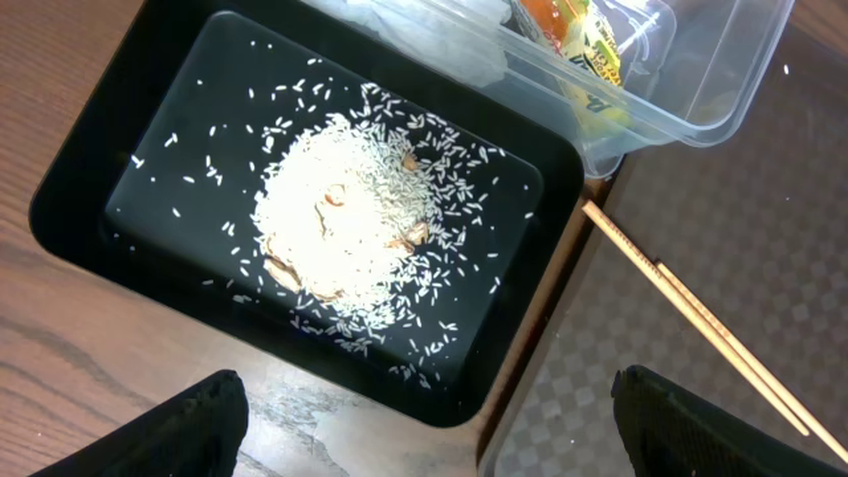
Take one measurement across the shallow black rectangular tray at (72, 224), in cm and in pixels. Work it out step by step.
True size ≈ 27.5 cm
Edge pixels: (95, 90), (533, 293)
Apparent size = sqrt((533 - 95)^2 + (293 - 90)^2) = 483 px
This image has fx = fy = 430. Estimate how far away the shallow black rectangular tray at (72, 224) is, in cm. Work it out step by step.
Distance from the camera = focal length * true size / apparent size = 430 * 27.5 / 483 = 24.5 cm
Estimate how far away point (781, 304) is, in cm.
31.2
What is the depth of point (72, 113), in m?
0.268
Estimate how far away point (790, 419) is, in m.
0.309
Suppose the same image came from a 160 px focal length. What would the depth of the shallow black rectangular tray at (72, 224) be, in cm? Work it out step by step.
Distance from the camera = focal length * true size / apparent size = 160 * 27.5 / 483 = 9.1 cm
